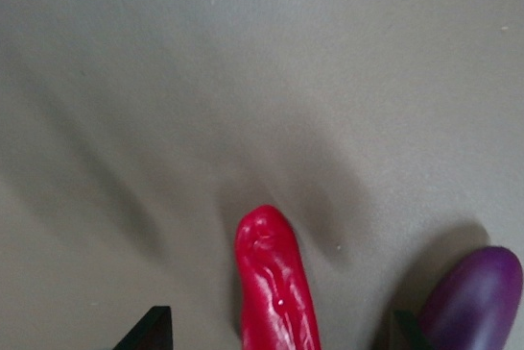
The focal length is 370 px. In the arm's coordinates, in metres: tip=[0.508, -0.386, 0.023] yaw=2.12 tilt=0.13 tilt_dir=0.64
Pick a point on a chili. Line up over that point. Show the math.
Chili: at (280, 324)
Going straight down, the gripper lands at: (281, 330)
Gap right in the picture ≈ -0.001 m
Gap up in the picture ≈ 0.006 m
Picture right, in the arm's axes = (cos(yaw), sin(yaw)) = (cos(2.12), sin(2.12)) = (-0.522, 0.853)
Picture up, in the arm's axes = (-sin(yaw), cos(yaw)) = (-0.853, -0.522)
Move = gap right × picture right + gap up × picture up = -0.001 × (-0.522, 0.853) + 0.006 × (-0.853, -0.522) = (-0.005, -0.004) m
Target = tip + move = (0.508, -0.386) + (-0.005, -0.004) = (0.503, -0.390) m
Length of the move = √((-0.005)² + (-0.004)²) = 0.006 m
Lined up before the move (within 0.02 m)? 0.006 < 0.02, so yes
